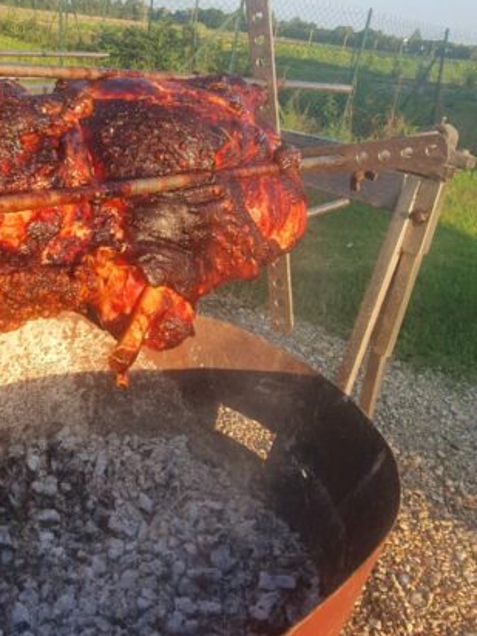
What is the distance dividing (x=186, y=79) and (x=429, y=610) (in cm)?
257

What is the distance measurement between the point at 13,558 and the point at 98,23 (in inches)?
642

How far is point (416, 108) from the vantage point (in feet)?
52.4

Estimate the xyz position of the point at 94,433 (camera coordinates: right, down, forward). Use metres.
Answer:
(-0.69, 0.53, 3.28)

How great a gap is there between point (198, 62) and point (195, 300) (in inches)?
481

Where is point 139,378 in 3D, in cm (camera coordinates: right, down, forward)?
(-49, 28, 340)

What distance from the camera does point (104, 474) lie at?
3106 millimetres

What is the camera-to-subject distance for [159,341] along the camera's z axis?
7.46 feet

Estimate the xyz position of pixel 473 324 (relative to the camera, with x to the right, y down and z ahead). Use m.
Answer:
(2.06, 0.02, 6.77)

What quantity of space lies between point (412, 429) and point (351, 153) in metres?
2.71

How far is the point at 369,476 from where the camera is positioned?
8.74ft

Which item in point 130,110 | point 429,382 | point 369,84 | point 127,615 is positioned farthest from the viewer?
point 369,84

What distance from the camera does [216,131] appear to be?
2257mm

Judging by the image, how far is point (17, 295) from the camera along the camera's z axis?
1985mm

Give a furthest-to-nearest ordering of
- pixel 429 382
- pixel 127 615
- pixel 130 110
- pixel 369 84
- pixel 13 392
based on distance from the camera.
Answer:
pixel 369 84 → pixel 429 382 → pixel 13 392 → pixel 127 615 → pixel 130 110

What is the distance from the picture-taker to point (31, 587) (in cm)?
259

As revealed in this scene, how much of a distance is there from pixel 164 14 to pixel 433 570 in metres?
12.5

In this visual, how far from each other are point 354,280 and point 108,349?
4294 millimetres

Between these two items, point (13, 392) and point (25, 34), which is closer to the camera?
point (13, 392)

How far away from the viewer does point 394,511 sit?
7.57 feet

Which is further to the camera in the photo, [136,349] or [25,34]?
[25,34]

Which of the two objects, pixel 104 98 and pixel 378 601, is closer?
pixel 104 98

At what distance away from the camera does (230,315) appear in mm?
6395
